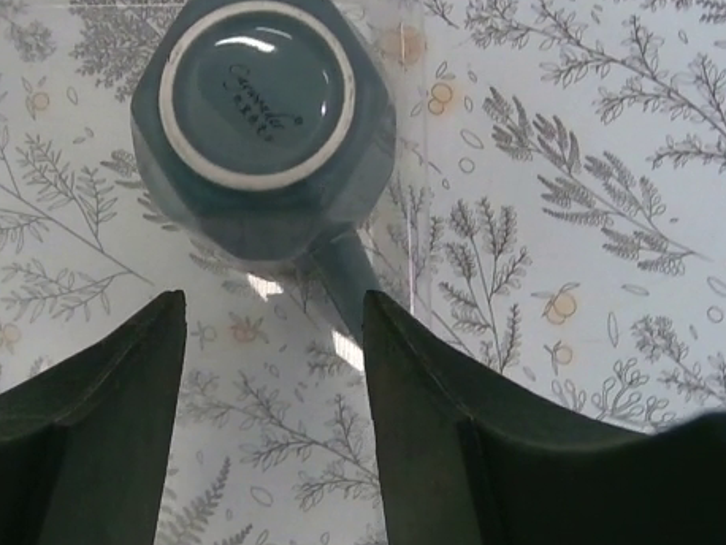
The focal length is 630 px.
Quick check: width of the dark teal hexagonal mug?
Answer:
6.7 centimetres
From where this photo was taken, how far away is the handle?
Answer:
17.7 centimetres
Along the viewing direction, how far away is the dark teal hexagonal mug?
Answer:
14.8 centimetres
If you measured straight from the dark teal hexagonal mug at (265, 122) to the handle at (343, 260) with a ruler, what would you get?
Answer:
5.0 centimetres
